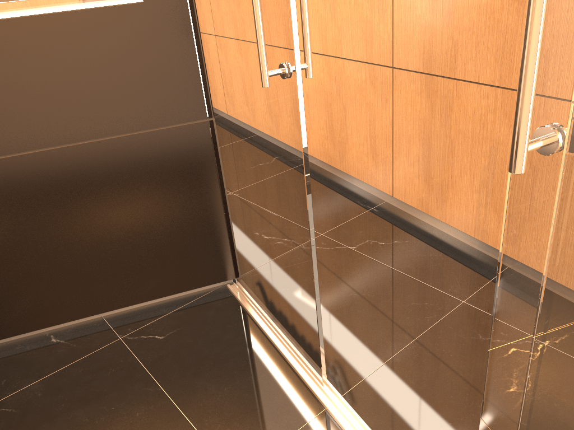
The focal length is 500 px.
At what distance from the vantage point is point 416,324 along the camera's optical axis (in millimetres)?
2286

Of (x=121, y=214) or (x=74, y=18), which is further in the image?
(x=121, y=214)

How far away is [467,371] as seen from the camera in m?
2.01

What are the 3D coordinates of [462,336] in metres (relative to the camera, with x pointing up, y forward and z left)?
(-0.54, 2.19, -0.77)

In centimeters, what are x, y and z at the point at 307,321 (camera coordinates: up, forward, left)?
(-41, 192, -8)

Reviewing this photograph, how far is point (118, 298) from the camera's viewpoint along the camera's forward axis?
2.50 meters

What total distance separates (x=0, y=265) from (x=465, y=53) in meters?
2.38

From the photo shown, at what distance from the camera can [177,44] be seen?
2100 mm

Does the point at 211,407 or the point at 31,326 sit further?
the point at 31,326

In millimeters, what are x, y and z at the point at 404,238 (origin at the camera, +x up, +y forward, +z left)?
(-139, 2976, -706)

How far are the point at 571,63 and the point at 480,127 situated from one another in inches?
72.0

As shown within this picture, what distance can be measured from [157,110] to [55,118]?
41cm

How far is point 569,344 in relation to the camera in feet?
2.71

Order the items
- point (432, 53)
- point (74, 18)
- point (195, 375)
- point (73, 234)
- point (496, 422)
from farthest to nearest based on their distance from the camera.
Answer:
point (432, 53)
point (73, 234)
point (195, 375)
point (74, 18)
point (496, 422)

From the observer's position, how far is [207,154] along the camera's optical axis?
92.1 inches

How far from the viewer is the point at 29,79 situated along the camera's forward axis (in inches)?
78.0

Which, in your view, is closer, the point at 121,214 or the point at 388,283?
the point at 121,214

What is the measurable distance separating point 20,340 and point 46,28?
59.1 inches

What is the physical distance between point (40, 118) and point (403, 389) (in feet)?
6.02

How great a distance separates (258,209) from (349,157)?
1.69 metres

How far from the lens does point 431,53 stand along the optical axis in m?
2.58

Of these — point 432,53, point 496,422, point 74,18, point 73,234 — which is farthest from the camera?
point 432,53

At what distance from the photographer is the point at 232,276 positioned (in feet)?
8.72
